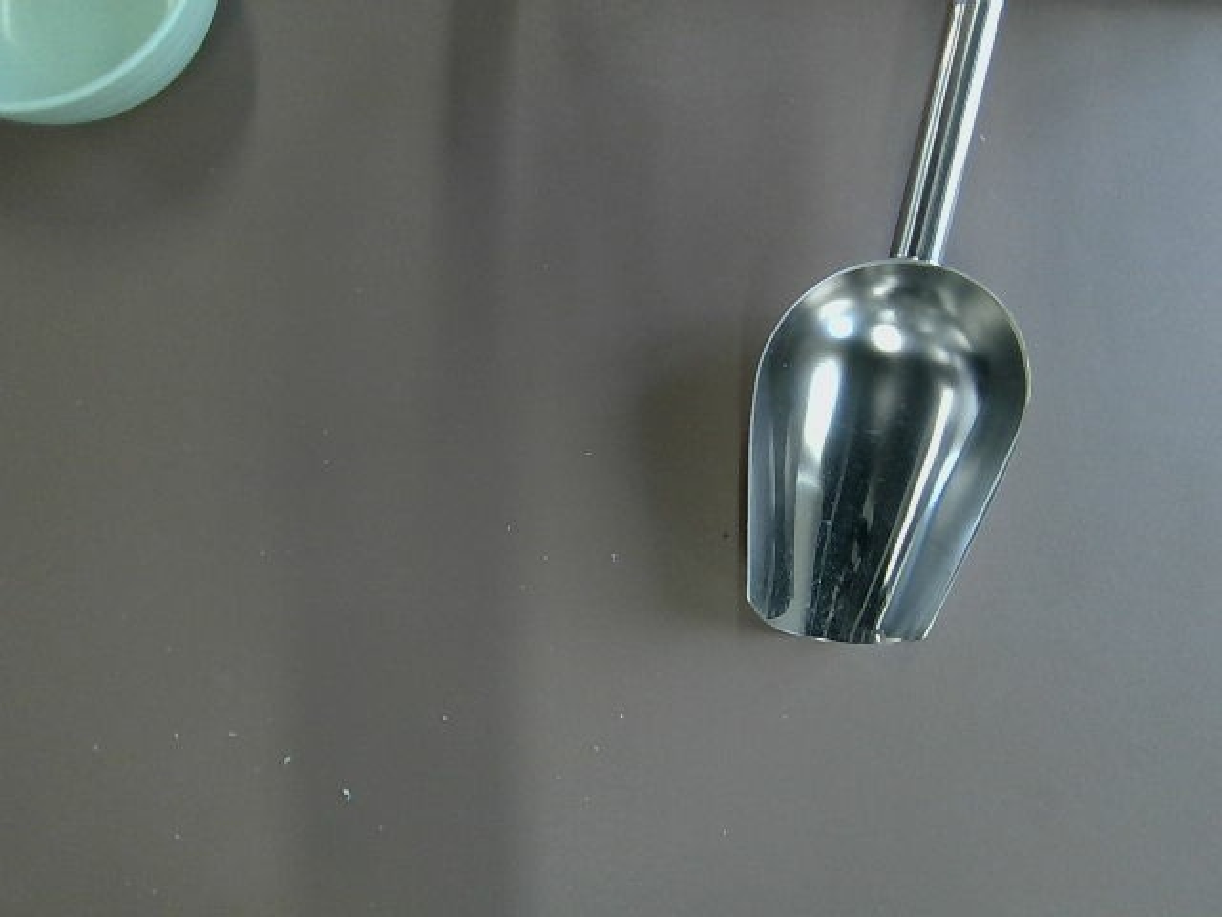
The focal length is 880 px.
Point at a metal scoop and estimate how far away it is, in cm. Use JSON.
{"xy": [892, 383], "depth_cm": 32.7}
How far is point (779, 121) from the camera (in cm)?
35.6
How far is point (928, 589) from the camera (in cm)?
33.5
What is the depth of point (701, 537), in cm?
35.3
